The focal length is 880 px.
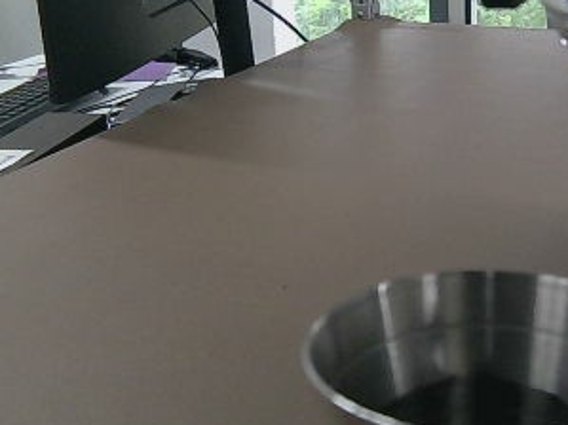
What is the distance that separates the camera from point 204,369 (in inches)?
19.83

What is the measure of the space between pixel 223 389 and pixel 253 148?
1.261 feet

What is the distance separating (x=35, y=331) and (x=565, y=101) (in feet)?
1.905

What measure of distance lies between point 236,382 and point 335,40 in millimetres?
827

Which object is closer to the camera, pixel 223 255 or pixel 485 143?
pixel 223 255

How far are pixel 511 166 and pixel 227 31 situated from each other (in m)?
0.495

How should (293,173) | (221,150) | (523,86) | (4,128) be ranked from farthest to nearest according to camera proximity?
(4,128) > (523,86) > (221,150) > (293,173)

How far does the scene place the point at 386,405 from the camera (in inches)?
4.45

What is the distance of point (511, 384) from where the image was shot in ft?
0.388

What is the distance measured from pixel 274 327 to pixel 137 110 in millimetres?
665

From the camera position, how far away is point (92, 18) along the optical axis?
0.938 metres

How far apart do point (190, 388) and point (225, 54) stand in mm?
701

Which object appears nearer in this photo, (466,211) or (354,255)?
(354,255)

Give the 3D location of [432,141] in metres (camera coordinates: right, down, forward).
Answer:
(0.138, -0.067, 0.816)

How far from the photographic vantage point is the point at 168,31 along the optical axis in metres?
1.106

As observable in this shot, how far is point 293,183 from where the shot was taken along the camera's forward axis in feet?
2.464

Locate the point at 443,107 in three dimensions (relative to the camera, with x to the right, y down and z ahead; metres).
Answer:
(0.167, -0.111, 0.914)

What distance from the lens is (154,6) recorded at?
1068 millimetres

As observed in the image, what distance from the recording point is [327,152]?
0.814 m

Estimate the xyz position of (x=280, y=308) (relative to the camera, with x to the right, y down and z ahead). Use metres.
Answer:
(-0.002, 0.059, 0.557)

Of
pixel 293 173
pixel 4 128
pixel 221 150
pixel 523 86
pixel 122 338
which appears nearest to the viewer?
pixel 122 338

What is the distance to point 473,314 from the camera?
0.121 meters

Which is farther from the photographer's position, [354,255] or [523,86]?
[523,86]
